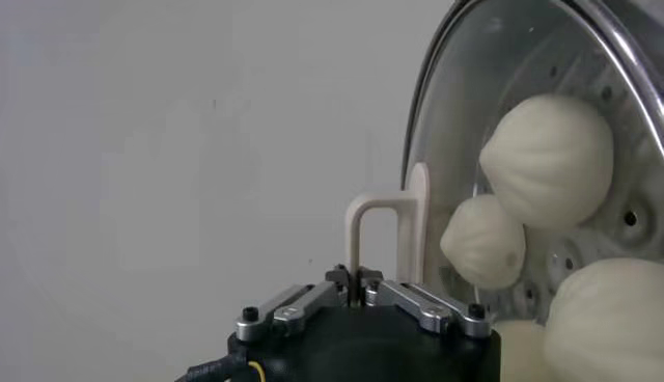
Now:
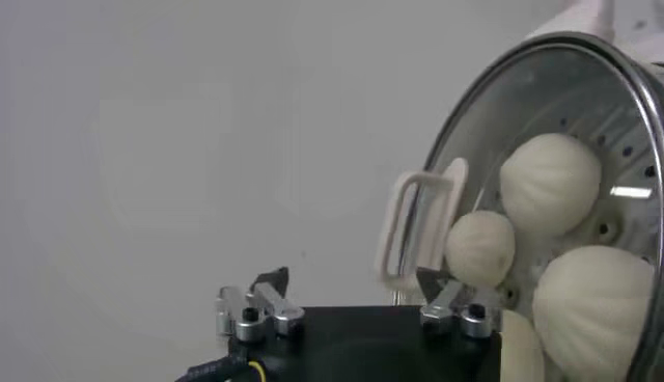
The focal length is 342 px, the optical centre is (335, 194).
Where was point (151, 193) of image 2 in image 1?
[140, 222]
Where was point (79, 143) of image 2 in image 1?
[56, 189]
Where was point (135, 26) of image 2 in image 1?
[70, 51]
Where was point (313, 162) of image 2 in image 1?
[295, 151]
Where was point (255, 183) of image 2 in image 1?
[240, 188]
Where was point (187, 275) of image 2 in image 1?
[198, 295]
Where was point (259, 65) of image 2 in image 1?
[210, 60]
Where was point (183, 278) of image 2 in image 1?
[195, 298]
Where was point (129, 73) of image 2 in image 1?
[80, 104]
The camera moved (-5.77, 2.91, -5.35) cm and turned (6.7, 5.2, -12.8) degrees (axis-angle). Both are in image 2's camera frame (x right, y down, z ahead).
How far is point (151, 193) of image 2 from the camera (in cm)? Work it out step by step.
In image 1: (140, 222)
Lens distortion: small
With the camera's turn undone = (140, 222) rotated by (-6.7, -5.2, 12.8) degrees = (88, 214)
Parallax in x = 88 - 151 = -63 px
Pixels from centre = 88 - 335 = -247 px
Depth = (focal length · move right - pixels from centre · move ahead) / parallax = (342 · (-5.77) - (-247) · (-5.35)) / (-63) = (-1973.34 - 1321.45) / (-63) = -3294.79 / (-63) = 52.3 cm
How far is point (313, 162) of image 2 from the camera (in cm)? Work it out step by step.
In image 1: (295, 151)
Lens distortion: small
With the camera's turn undone = (295, 151) rotated by (-6.7, -5.2, 12.8) degrees = (270, 179)
Parallax in x = 270 - 313 = -43 px
Pixels from centre = 270 - 335 = -65 px
Depth = (focal length · move right - pixels from centre · move ahead) / parallax = (342 · (-5.77) - (-65) · (-5.35)) / (-43) = (-1973.34 - 347.75) / (-43) = -2321.09 / (-43) = 54.0 cm
